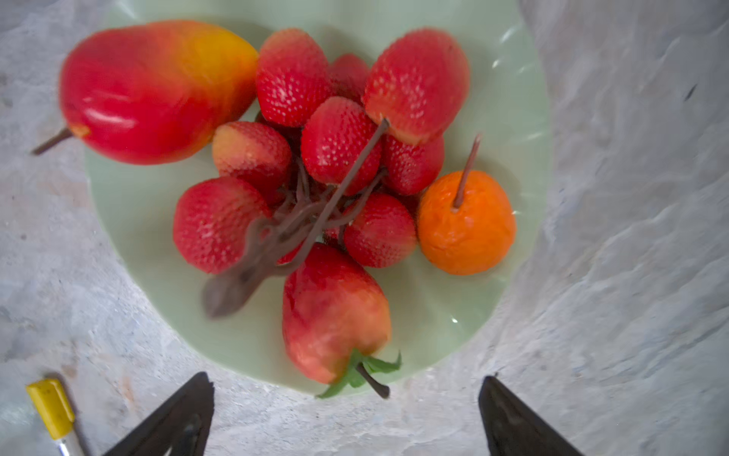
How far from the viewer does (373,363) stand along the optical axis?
123mm

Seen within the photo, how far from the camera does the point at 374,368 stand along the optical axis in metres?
0.124

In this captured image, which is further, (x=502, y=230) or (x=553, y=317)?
(x=553, y=317)

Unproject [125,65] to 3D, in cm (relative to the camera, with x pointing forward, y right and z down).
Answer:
(9.0, -8.0, -5.8)

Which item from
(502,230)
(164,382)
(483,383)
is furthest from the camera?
(164,382)

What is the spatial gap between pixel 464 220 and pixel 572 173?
15.1cm

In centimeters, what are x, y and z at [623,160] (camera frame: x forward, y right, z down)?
(19.8, 20.9, -5.8)

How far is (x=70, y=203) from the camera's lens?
0.572 ft

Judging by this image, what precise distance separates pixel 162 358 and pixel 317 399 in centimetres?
12.1

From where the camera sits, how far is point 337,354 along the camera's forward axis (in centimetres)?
11.6

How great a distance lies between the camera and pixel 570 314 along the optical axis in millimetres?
210

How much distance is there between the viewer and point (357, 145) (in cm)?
10.5

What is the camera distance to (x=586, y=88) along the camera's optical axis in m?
0.190

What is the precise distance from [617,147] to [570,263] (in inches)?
3.51

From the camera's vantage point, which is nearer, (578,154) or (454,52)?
(454,52)

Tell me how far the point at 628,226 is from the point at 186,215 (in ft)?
0.990

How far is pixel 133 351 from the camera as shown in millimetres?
190

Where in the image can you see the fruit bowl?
(513, 99)
